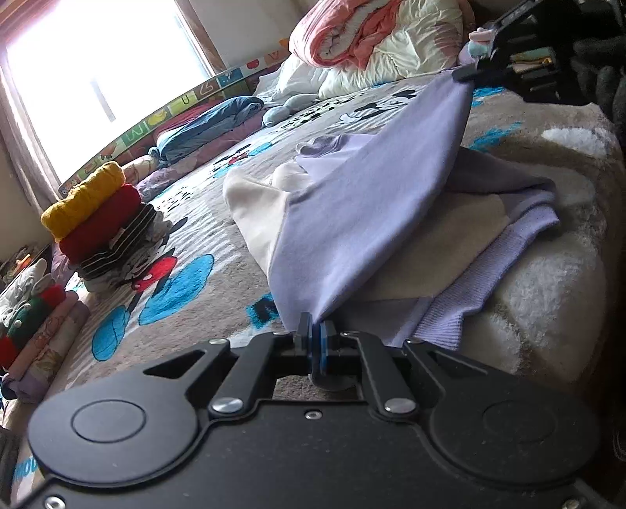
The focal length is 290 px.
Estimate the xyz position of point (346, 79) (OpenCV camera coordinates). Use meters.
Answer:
(0.117, -0.642, 0.960)

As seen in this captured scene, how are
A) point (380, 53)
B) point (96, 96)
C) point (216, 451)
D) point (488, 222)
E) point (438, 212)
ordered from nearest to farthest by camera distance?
point (216, 451)
point (488, 222)
point (438, 212)
point (380, 53)
point (96, 96)

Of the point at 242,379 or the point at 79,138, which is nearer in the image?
the point at 242,379

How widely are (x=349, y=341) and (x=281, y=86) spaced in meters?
1.50

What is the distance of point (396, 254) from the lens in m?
0.17

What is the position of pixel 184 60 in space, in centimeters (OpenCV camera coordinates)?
(-85.3, -125.1, 147.9)

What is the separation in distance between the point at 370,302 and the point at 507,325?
0.07 m

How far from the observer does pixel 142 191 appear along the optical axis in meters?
1.14

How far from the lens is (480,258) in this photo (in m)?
0.15

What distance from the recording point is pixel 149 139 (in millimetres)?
1439

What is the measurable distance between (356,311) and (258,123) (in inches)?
51.49

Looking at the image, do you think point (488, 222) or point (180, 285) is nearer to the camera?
point (488, 222)

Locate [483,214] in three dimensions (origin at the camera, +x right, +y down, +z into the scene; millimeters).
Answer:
(113, -25, 173)

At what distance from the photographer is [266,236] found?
0.806 feet

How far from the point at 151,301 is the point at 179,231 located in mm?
194

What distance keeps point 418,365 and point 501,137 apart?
11.49 inches

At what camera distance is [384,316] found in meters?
0.15

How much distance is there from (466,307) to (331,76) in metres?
1.14

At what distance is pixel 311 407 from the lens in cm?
6.2

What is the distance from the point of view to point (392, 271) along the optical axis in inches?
6.34

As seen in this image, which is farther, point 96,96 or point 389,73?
point 96,96

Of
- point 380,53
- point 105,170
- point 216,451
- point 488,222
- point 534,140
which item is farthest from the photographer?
point 380,53

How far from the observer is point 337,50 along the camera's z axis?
880mm
